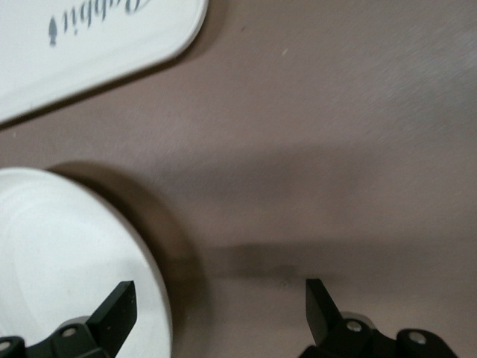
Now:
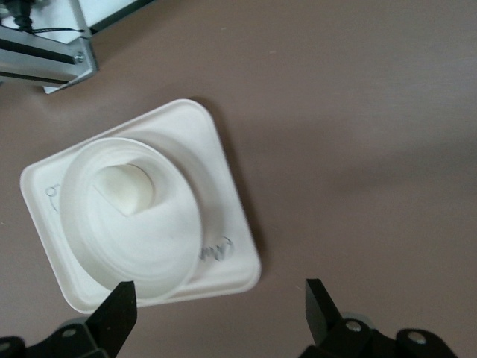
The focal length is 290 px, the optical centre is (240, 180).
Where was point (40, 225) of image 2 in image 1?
out of view
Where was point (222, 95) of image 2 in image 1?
out of view
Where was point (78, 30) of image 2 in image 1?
out of view
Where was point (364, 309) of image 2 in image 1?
[430, 91]
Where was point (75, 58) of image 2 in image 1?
out of view
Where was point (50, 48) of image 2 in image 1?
out of view
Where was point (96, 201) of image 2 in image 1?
out of view
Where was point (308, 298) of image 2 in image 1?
on the gripper
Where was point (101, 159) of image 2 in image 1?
out of view
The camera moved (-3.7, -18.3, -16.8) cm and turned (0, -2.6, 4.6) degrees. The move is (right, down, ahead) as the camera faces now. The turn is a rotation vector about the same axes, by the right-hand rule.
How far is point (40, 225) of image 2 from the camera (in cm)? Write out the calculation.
Match in image 1: out of view, so can't triangulate
Estimated depth ≈ 40.4 cm
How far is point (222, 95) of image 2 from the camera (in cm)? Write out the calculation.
Match in image 1: out of view, so can't triangulate
Estimated depth ≈ 30.0 cm
